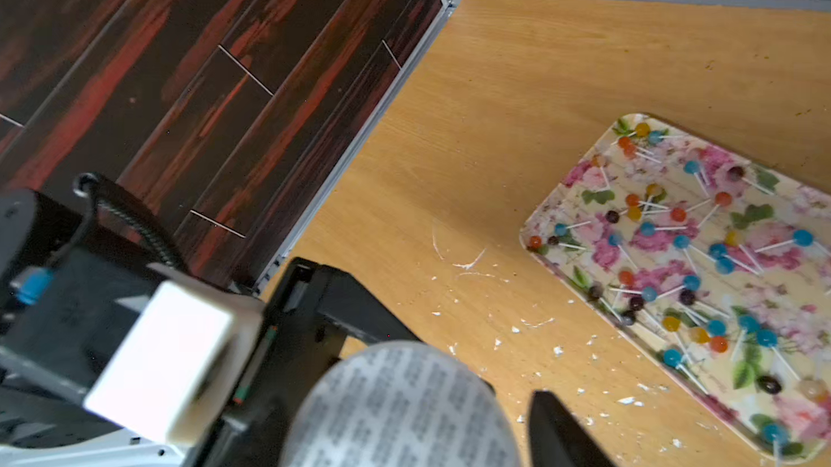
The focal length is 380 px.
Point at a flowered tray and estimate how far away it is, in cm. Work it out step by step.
Position in the image: (770, 286)
Opposite edges: (657, 363), (810, 187)
Span in pixels = sqrt((810 - 657)^2 + (363 - 187)^2) = 233 px
True span: about 21.5 cm
Distance = focal length * true span / span in pixels = 380 * 21.5 / 233 = 35.1 cm
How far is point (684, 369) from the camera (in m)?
0.353
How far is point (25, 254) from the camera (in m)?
0.139
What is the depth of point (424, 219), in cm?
58.0
